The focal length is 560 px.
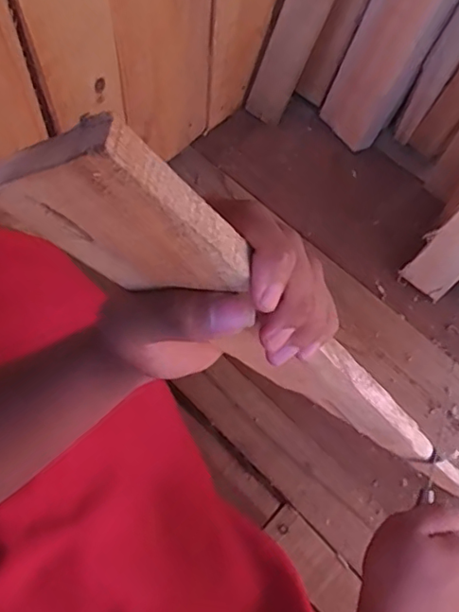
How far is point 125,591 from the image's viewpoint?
442 millimetres

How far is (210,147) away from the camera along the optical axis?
32.04 inches

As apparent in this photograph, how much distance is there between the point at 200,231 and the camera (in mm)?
193

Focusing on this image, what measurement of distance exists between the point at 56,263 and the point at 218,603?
32.1 cm

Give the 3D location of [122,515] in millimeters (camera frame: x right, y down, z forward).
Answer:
(-89, 174, 466)

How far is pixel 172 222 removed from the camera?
18.7cm

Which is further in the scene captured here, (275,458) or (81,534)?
(275,458)

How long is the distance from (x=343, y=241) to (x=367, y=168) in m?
0.138

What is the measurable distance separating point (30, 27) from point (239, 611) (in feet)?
1.750

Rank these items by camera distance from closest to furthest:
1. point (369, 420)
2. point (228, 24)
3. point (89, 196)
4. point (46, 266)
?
point (89, 196), point (369, 420), point (46, 266), point (228, 24)

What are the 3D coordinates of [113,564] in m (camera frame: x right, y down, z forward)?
(-0.093, 0.204, 0.445)

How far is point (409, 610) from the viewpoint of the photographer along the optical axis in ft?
1.355

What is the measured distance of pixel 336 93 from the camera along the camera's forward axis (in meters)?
0.812

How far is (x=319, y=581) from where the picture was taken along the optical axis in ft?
1.938

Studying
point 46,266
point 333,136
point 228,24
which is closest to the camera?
point 46,266

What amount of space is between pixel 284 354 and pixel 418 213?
1.982 feet

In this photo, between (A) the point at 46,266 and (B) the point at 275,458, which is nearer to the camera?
(A) the point at 46,266

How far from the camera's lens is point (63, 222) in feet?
0.666

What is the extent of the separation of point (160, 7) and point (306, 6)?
226 millimetres

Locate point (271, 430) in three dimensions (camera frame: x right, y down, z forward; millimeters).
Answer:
(46, 141, 647)

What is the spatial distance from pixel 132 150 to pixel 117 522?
14.80 inches

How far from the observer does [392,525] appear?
457 mm

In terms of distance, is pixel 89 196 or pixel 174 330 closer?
pixel 89 196
